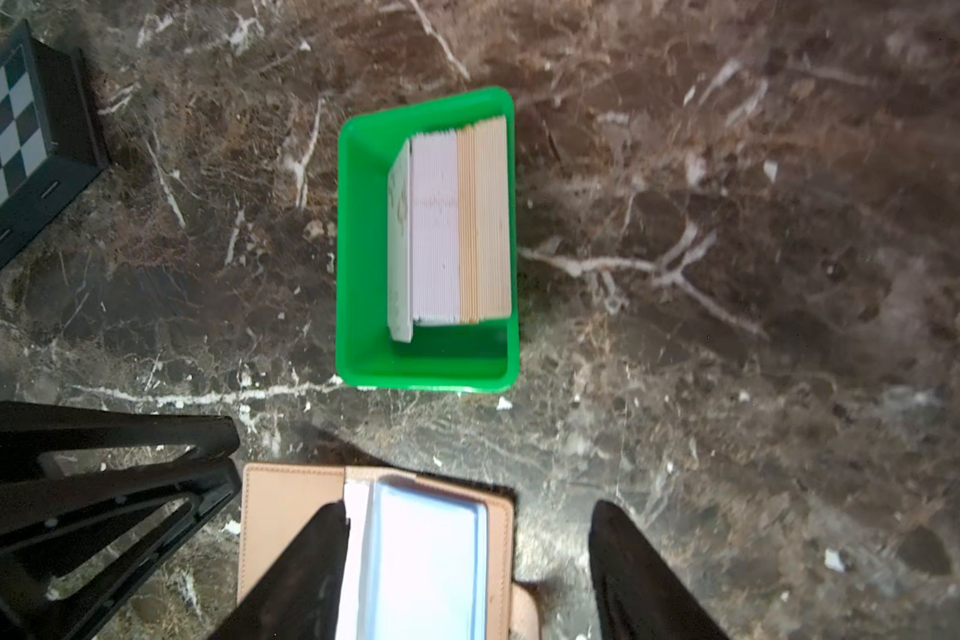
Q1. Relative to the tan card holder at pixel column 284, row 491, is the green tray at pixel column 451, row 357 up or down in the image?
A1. Up

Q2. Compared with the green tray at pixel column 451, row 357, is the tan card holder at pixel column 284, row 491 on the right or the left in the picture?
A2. Left

